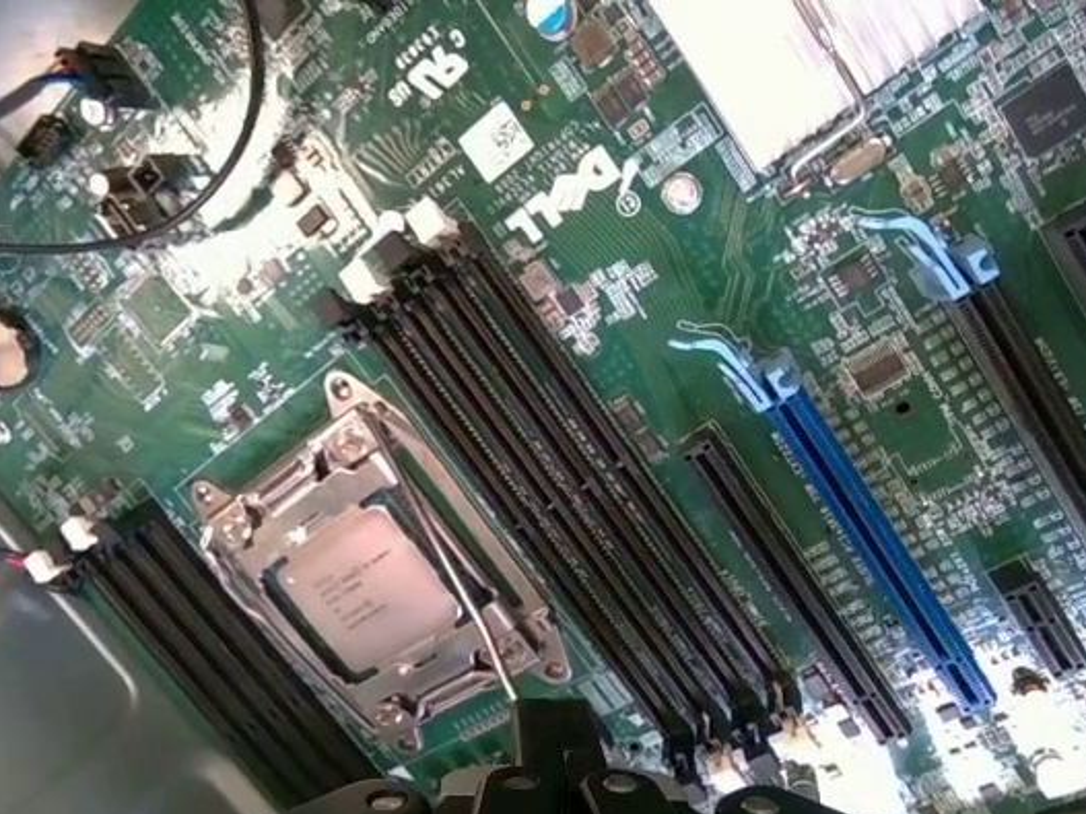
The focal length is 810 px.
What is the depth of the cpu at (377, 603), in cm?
22.0
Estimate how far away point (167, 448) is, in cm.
23.0
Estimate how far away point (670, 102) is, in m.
0.166
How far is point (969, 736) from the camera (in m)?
0.203
